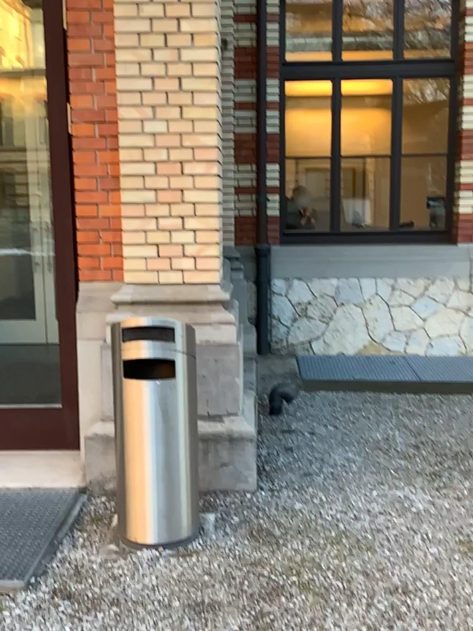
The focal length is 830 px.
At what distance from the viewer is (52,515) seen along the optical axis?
396 cm

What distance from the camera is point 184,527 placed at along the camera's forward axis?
3.79m

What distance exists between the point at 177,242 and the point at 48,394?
1.36 metres

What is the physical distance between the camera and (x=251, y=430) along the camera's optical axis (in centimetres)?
446

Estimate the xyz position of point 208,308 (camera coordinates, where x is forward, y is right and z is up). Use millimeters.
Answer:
(4320, -149, 34)

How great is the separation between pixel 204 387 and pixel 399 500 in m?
1.18

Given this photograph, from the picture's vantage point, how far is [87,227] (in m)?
4.65

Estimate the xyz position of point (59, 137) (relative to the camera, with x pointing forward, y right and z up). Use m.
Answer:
(4.60, -0.98, 0.99)

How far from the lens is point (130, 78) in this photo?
422 cm

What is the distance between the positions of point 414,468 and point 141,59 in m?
2.70

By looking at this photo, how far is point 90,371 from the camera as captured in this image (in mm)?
4733

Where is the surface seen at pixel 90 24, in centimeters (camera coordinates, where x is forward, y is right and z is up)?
(457, -80, 161)

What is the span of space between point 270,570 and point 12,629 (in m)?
1.06

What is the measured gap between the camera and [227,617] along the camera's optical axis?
306cm

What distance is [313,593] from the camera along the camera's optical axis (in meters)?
3.25

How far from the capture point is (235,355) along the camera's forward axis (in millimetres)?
4335
